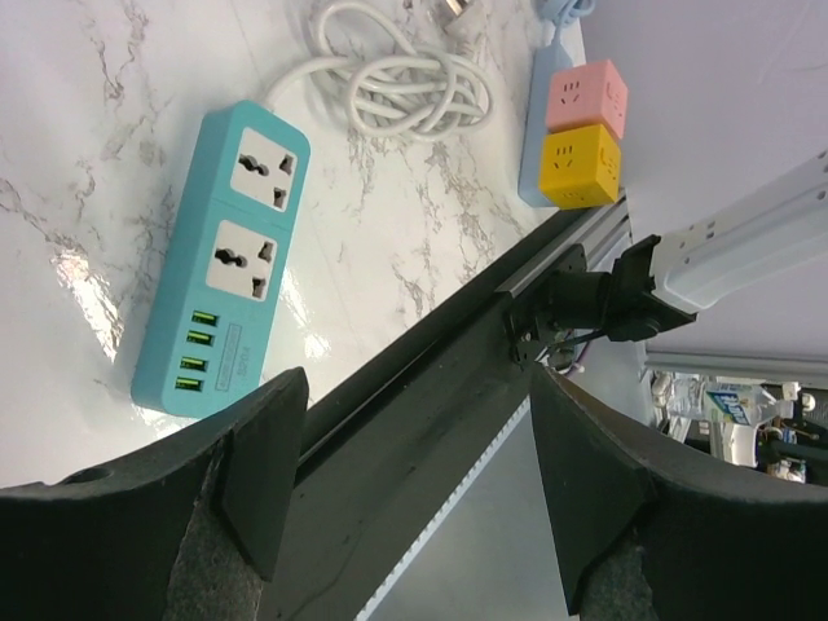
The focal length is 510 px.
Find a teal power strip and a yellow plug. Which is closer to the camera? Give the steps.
Teal power strip: at (214, 309), depth ~ 24.1 cm
Yellow plug: at (582, 158), depth ~ 47.4 cm
Depths: 24.1 < 47.4
Answer: teal power strip
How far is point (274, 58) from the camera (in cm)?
29.8
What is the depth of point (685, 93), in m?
0.67
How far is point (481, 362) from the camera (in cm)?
47.0
